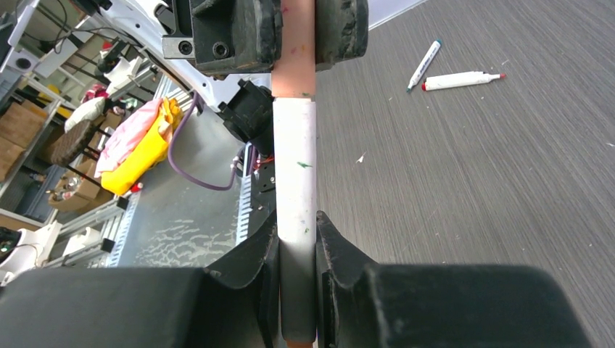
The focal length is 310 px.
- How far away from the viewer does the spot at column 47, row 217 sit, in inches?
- 123.9 inches
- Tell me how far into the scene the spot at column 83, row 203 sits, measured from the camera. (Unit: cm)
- 258.9 centimeters
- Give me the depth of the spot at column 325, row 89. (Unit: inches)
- 24.7 inches
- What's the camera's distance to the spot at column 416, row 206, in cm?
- 40.3 centimeters
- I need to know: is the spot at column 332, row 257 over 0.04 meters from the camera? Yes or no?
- yes
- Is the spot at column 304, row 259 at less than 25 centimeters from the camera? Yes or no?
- yes
